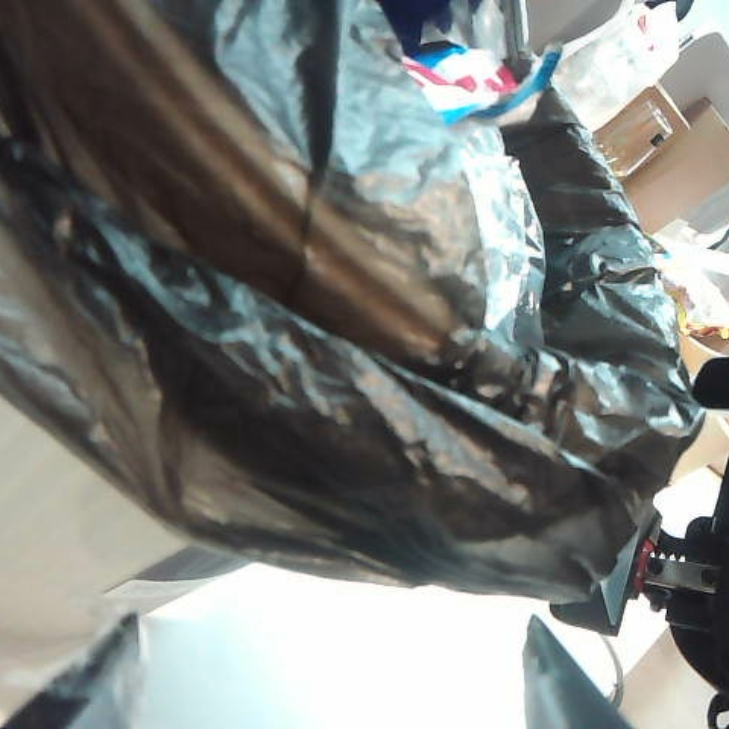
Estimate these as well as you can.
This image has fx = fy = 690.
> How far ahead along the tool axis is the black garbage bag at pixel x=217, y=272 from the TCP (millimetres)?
33
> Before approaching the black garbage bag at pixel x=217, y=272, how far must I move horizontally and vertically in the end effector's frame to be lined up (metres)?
left 0.018; up 0.041
